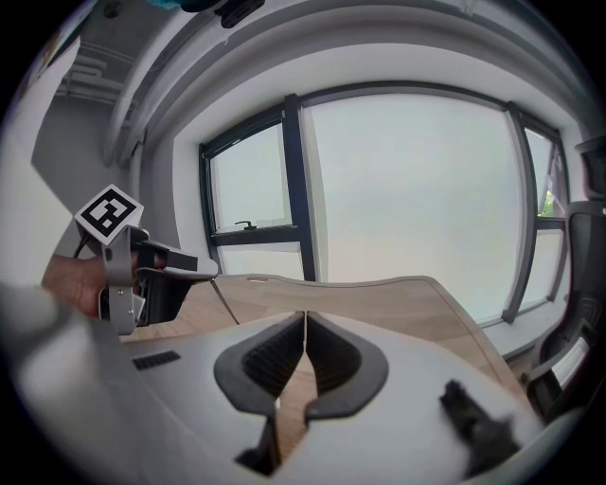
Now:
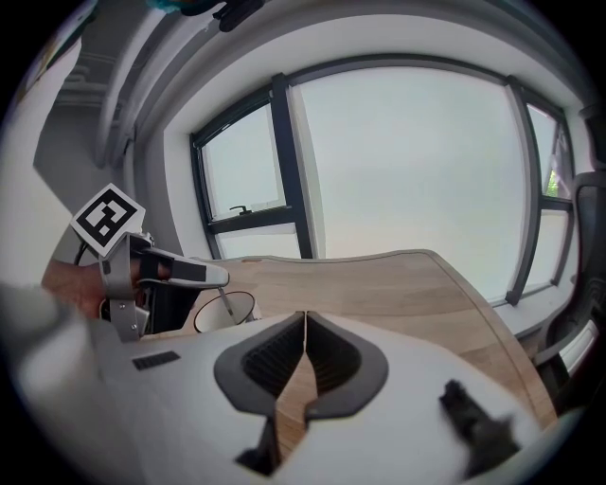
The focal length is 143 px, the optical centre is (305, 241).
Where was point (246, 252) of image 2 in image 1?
[248, 266]
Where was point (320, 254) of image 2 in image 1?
[323, 275]
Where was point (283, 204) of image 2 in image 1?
[289, 222]
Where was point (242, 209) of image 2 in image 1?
[247, 225]
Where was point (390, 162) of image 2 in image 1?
[394, 188]
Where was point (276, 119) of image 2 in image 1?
[286, 139]
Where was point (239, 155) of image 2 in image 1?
[247, 171]
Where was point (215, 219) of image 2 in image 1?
[219, 231]
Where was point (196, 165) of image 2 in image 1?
[204, 176]
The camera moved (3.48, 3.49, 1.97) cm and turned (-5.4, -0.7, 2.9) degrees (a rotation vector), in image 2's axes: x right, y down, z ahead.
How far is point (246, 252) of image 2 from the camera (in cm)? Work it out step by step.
Same point in image 1: (248, 266)
Lens distortion: small
Corrected for the turn = (248, 266) rotated by (5.4, 0.7, -2.9) degrees = (252, 255)
Parallax in x = 252 − 246 = 6 px, too small to triangulate
Depth by eye ≈ 113.4 cm
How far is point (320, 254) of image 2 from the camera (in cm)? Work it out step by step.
Same point in image 1: (323, 275)
Lens distortion: small
Corrected for the turn = (323, 275) rotated by (5.4, 0.7, -2.9) degrees = (326, 260)
Parallax in x = 326 − 320 = 6 px, too small to triangulate
Depth by eye ≈ 92.1 cm
